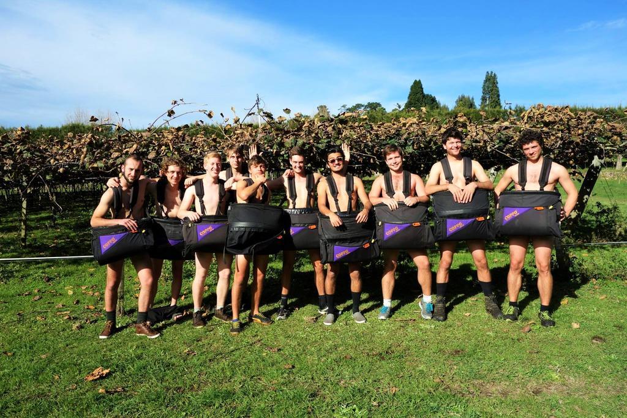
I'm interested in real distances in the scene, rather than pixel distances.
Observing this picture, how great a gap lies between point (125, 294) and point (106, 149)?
2185mm

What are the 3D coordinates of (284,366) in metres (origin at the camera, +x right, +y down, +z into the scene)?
(-0.26, 1.42, 4.01)

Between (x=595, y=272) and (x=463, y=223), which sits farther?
(x=595, y=272)

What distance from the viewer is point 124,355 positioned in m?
4.32

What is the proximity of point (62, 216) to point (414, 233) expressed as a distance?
33.4 feet

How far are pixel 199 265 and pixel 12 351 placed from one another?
6.52 ft

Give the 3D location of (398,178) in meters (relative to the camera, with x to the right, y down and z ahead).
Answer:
(0.99, -0.36, 5.20)

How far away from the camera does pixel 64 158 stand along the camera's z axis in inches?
251

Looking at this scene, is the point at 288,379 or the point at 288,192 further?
the point at 288,192

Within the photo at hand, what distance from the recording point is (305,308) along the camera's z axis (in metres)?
5.78

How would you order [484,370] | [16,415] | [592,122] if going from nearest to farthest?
[16,415] < [484,370] < [592,122]

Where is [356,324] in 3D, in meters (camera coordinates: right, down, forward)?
(0.49, 1.33, 5.16)

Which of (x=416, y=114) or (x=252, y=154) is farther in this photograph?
(x=416, y=114)

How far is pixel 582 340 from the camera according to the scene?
448cm

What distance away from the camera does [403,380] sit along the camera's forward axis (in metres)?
3.72

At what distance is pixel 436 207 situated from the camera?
16.5 feet

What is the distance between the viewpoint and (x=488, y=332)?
477 cm

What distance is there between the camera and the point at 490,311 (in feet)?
17.4

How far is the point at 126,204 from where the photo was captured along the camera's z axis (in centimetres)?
478

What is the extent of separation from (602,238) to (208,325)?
8.12m

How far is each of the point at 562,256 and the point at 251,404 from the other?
5845mm

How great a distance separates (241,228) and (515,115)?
494 cm

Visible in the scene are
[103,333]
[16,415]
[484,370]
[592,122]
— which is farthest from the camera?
[592,122]
